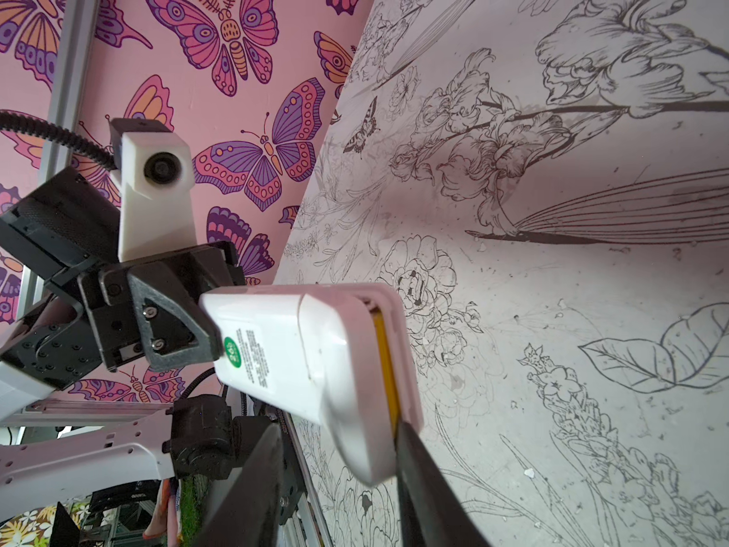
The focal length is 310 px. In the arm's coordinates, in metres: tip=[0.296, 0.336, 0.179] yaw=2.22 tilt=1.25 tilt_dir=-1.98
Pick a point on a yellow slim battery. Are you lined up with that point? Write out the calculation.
Yellow slim battery: pixel (386, 365)
Going straight down, the gripper lands at: (335, 442)
Error right in the image ≈ 0.020 m
Error up in the image ≈ 0.018 m
Image right, in the arm's axes = (cos(yaw), sin(yaw)) = (cos(2.22), sin(2.22)) = (-0.605, 0.797)
Image up, in the arm's axes = (-sin(yaw), cos(yaw)) = (-0.797, -0.605)
Move = error right × image right + error up × image up = 0.020 × (-0.605, 0.797) + 0.018 × (-0.797, -0.605) = (-0.026, 0.005) m
Target = tip + move = (0.296, 0.336) + (-0.026, 0.005) = (0.270, 0.341) m
Length of the move = √((-0.026)² + 0.005²) = 0.026 m
Lined up (within 0.02 m)? 0.026 ≥ 0.02, so no
